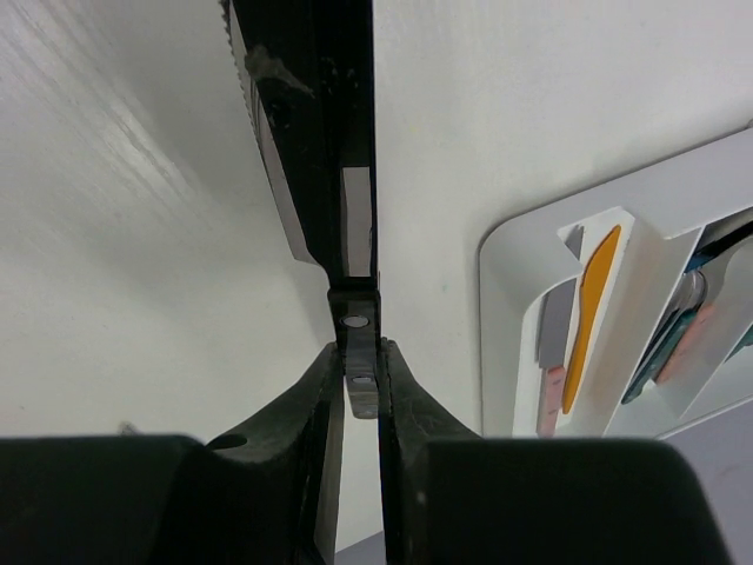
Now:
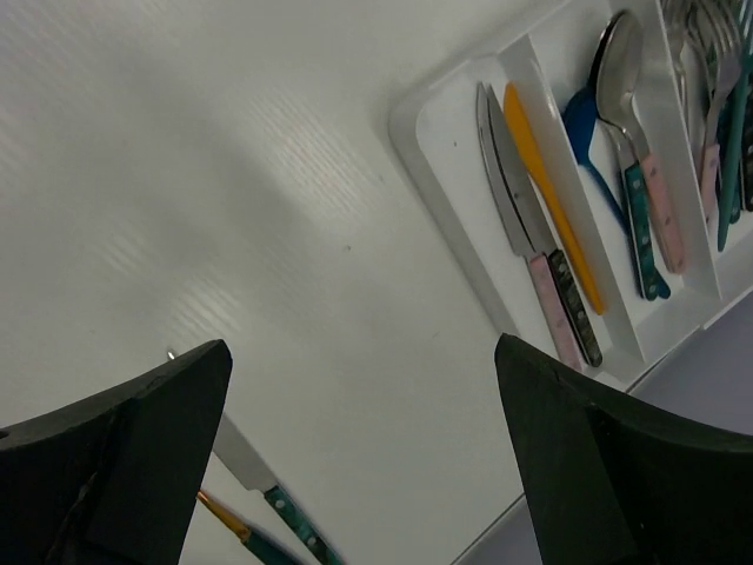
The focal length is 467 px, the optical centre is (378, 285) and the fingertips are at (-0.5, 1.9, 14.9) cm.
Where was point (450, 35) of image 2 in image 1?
[608, 151]
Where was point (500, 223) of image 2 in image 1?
[539, 337]
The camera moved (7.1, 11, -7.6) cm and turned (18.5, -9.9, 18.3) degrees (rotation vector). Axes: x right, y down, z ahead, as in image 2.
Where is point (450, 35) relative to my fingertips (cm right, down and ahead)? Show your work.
Same point in image 1: (608, 151)
Lens distortion: small
Without the rotation = (608, 151) rotated by (-18.5, 9.9, -18.3) degrees = (664, 218)
Disparity in x = 664 - 450 = 214 px
Pixels from centre = 664 - 378 = 286 px
Depth = (focal length * move right - pixels from centre * move ahead) / disparity = (467 * 7.1 - 286 * (-7.6)) / 214 = (3315.7 - (-2173.6)) / 214 = 5489.3 / 214 = 25.7 cm
Right of the camera = (x - centre x) * depth / focal length = (450 - 378) * 25.7 / 467 = 4.0 cm
Down from the camera = (y - centre y) * depth / focal length = (35 - 285) * 25.7 / 467 = -13.8 cm
From the fingertips = (right, down, depth) - fingertips = (4.0, -13.8, 25.7) - (-0.5, 1.9, 14.9) = (4.5, -15.7, 10.8) cm
Between the fingers? no
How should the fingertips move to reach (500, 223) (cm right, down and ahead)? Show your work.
Same point in image 1: (539, 337)
Lens distortion: small
Without the rotation = (539, 337) rotated by (-18.5, 9.9, -18.3) degrees = (689, 431)
Disparity in y = 431 - 223 = 208 px
Pixels from centre = 431 - 285 = 146 px
Depth = (focal length * move down - pixels from centre * move ahead) / disparity = (467 * 11 - 146 * (-7.6)) / 208 = (5137 - (-1109.6)) / 208 = 6246.6 / 208 = 30.0 cm
Right of the camera = (x - centre x) * depth / focal length = (500 - 378) * 30.0 / 467 = 7.8 cm
Down from the camera = (y - centre y) * depth / focal length = (223 - 285) * 30.0 / 467 = -4.0 cm
From the fingertips = (right, down, depth) - fingertips = (7.8, -4.0, 30.0) - (-0.5, 1.9, 14.9) = (8.3, -5.9, 15.1) cm
Between the fingers? no
